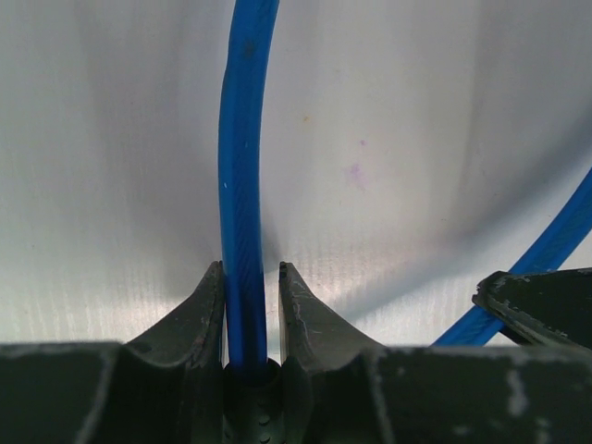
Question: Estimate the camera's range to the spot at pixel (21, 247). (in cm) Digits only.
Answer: 13.0

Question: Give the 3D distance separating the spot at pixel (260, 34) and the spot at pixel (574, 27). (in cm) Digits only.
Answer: 12.4

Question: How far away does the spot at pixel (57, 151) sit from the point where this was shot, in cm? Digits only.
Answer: 12.4

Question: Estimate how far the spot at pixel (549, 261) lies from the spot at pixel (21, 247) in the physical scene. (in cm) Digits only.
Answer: 19.6

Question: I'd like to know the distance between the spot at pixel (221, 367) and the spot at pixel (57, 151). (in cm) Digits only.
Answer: 8.8

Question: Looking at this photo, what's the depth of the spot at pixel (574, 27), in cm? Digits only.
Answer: 15.7

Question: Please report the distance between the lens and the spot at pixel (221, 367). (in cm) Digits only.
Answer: 11.0

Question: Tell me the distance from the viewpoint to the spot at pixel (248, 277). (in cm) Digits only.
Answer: 11.9

